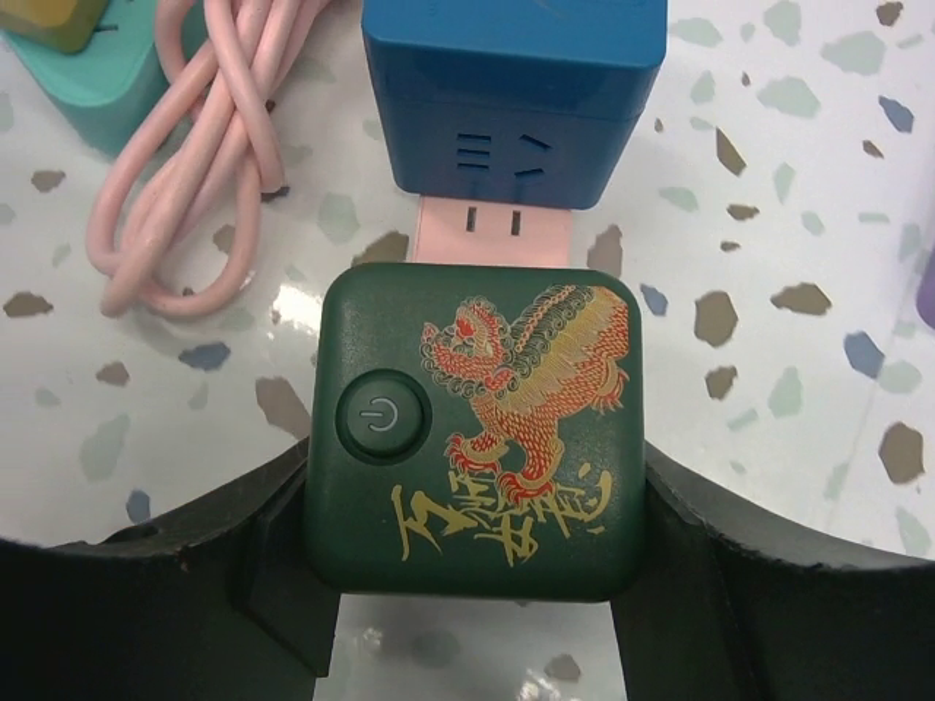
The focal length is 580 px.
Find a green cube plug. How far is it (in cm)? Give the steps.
Location: (475, 430)
Edge pixels: (471, 597), (484, 268)
Size in pixels = sqrt((484 - 471)^2 + (597 - 268)^2) = 329 px
Actual size: about 5.4 cm
Depth = focal length * actual size / size in pixels = 580 * 5.4 / 329 = 9.5 cm
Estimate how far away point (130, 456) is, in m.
0.17
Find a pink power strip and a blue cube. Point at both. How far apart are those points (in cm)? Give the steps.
Pink power strip: at (490, 225), depth: about 16.4 cm
Blue cube: at (512, 88), depth: about 11.7 cm
Gap across the image: about 1.8 cm
Depth gap = 16.4 - 11.7 = 4.7 cm
Distance = sqrt(gap across the image^2 + depth gap^2) = sqrt(1.8^2 + 4.7^2) = 5.0 cm
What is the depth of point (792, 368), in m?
0.18
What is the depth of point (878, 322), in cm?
18.8
